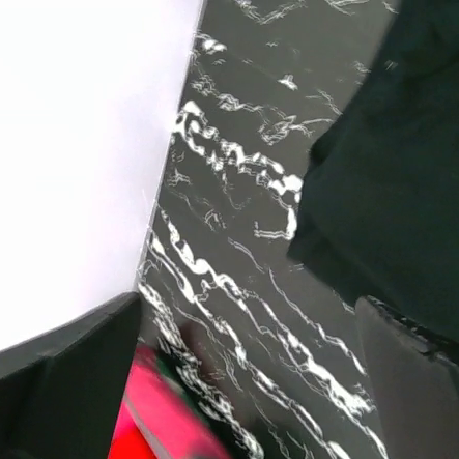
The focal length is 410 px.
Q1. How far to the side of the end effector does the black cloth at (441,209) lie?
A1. right by 113 mm

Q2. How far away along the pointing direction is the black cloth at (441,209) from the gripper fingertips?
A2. 93 mm

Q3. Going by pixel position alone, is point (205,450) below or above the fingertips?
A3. below

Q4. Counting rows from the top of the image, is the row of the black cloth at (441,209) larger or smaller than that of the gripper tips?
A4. smaller

